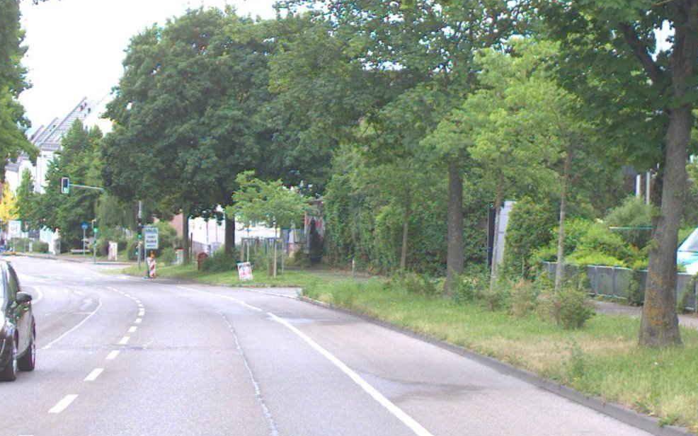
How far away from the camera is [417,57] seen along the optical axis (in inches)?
2198

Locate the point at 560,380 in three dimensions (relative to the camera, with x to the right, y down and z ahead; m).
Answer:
(2.42, 1.85, 27.83)

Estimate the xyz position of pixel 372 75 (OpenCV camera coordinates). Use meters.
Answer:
(0.55, -3.37, 57.91)

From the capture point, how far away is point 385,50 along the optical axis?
183 feet

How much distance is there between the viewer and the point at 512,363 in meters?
32.7

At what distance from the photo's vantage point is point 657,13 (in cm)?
2782

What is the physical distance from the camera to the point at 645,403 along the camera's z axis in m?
22.8

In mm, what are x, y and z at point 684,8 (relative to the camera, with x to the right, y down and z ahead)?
(4202, -2603, 30506)

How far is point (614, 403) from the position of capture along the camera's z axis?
23.9 meters

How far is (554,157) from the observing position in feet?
162

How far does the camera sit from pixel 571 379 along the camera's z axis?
90.3 ft

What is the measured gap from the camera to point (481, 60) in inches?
2199
